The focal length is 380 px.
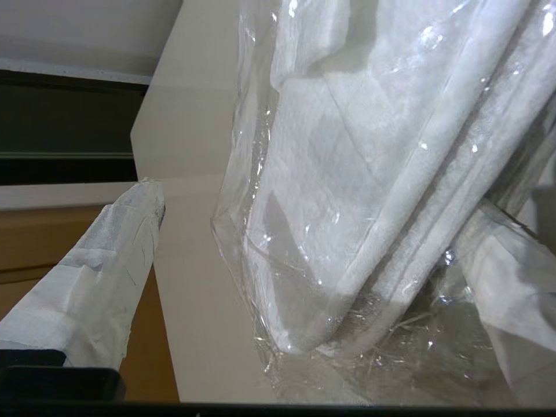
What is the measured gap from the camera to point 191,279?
32.4cm

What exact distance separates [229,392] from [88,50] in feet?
1.15

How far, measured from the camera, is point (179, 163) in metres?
0.33

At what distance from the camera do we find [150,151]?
15.48 inches

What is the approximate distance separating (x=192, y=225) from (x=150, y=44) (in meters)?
0.21

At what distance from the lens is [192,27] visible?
0.28 meters

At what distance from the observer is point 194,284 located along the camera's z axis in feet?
1.05

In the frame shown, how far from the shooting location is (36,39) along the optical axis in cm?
34.6

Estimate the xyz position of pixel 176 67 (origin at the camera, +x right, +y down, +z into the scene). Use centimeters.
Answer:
(-8.8, -12.1, 32.3)

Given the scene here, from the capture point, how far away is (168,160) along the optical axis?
0.35m

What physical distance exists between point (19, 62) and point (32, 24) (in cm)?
5.7

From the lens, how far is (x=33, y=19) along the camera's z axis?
0.33 meters

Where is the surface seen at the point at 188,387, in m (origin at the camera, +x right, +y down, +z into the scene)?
(-0.086, 0.170, 0.353)

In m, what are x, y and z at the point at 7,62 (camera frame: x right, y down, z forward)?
(-0.269, -0.145, 0.368)

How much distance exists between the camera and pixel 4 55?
35.6cm
